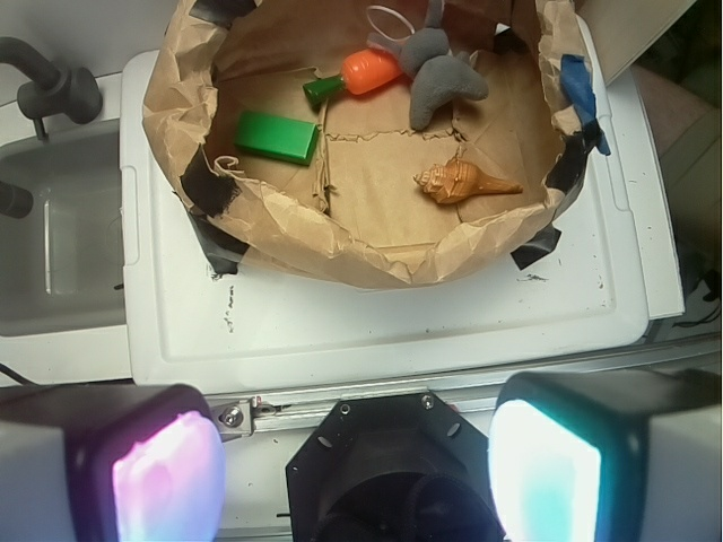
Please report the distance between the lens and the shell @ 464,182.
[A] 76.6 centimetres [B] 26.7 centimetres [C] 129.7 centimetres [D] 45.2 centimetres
B
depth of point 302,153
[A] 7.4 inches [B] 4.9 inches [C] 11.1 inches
C
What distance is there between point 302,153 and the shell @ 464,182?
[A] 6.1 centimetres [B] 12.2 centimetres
B
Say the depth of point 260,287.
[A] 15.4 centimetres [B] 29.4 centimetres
B
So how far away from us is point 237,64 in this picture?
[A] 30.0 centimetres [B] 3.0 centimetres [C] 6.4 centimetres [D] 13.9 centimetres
A
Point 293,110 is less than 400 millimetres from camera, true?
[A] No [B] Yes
B
